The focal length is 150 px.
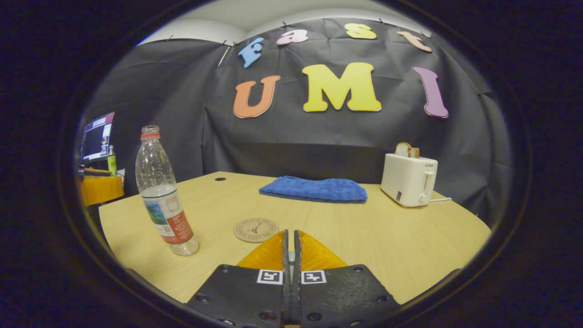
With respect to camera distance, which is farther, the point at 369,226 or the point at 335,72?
the point at 335,72

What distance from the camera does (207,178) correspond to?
2.479ft

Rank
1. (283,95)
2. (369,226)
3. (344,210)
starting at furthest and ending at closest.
1. (283,95)
2. (344,210)
3. (369,226)

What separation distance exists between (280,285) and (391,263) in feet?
0.68

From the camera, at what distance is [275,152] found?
0.80m

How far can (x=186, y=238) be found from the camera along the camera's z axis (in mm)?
174

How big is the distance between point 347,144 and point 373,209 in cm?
37.3

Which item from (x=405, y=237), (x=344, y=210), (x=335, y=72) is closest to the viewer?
(x=405, y=237)

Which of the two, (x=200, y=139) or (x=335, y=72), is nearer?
(x=335, y=72)

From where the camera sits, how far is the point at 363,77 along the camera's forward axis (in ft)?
1.62

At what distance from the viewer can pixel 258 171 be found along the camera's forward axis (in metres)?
0.89

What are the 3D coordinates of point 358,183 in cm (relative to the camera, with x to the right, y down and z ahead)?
(32.9, 2.8, 66.5)

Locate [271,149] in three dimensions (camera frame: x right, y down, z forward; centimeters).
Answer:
(-10.1, -18.0, 80.4)

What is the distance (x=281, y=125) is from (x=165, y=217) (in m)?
0.72

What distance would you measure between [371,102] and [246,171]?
823 millimetres

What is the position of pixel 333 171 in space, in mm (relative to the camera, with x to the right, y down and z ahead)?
(210, -34, 698)

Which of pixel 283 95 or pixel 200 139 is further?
pixel 200 139

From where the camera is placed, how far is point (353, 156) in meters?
0.63

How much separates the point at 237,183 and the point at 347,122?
58.7 centimetres

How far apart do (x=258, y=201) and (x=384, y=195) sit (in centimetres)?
44.1

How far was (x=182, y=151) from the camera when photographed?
85.0 cm

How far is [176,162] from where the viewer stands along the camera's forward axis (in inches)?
32.38

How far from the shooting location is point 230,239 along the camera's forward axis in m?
0.24
